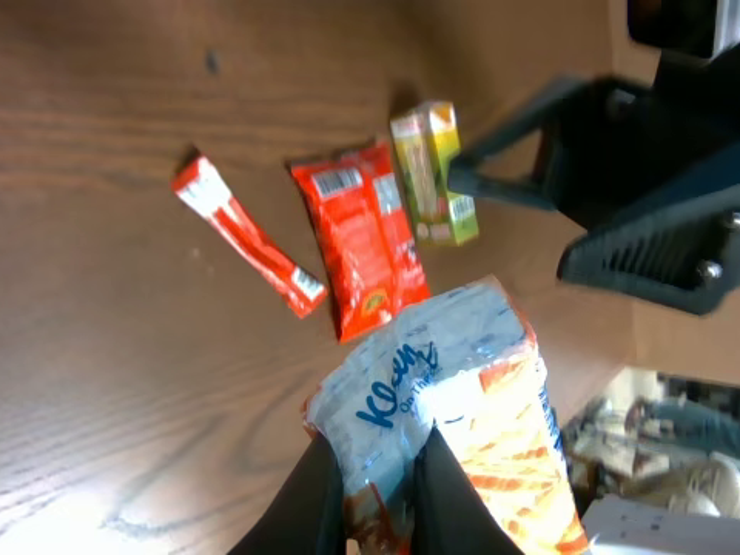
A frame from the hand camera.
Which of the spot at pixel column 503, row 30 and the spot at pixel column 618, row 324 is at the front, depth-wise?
spot at pixel column 503, row 30
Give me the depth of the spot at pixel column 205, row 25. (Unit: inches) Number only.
14.5
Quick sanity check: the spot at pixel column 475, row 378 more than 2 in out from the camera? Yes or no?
yes
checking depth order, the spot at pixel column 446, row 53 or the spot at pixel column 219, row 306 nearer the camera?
spot at pixel column 219, row 306
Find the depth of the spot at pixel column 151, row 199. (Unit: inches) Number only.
13.7
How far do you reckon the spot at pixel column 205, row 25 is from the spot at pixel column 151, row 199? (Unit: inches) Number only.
5.4
